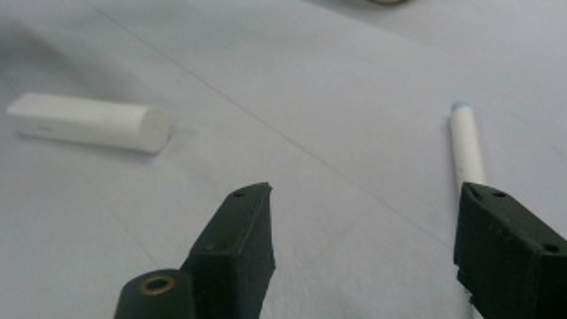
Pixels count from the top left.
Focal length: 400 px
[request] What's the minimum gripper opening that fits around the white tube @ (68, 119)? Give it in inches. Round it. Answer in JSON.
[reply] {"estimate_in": 1}
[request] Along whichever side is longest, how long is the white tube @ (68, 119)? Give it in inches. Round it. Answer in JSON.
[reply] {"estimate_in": 4}
